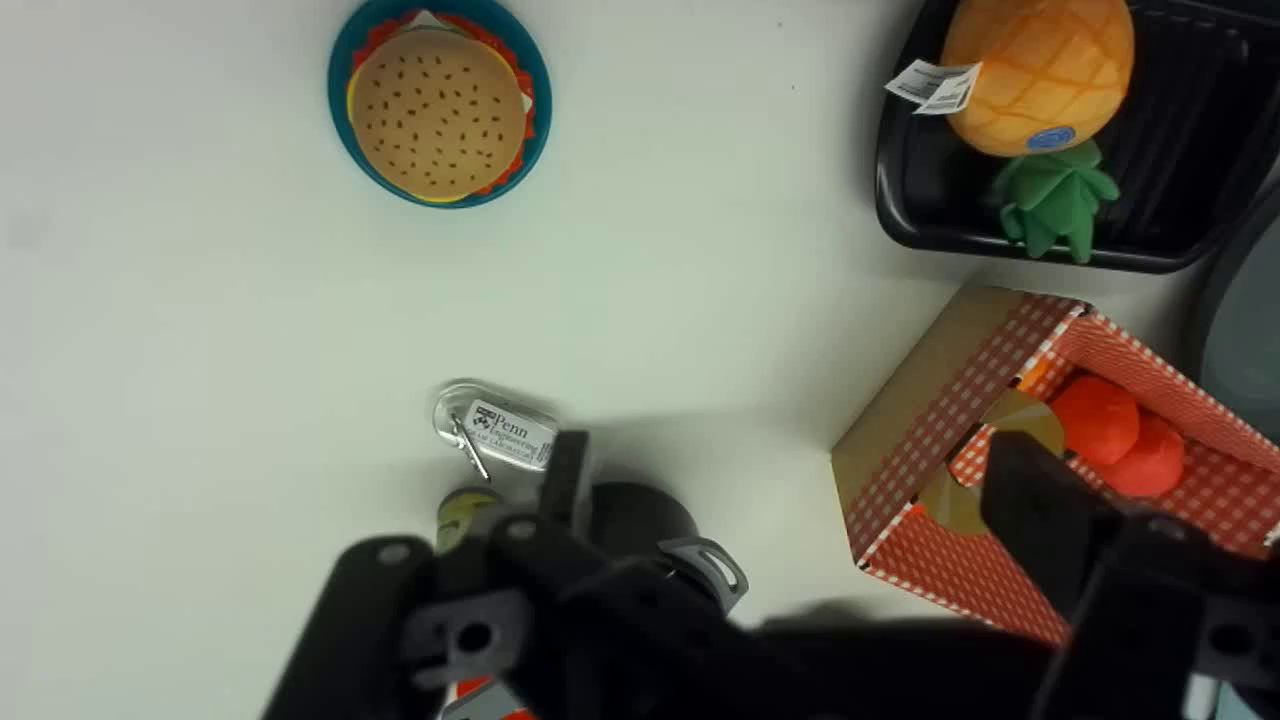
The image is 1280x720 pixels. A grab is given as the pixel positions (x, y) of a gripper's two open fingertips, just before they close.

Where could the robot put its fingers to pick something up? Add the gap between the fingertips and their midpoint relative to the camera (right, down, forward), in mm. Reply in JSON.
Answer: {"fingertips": [[452, 478], [525, 380]], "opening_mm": 78, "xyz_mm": [-90, 40, 429]}

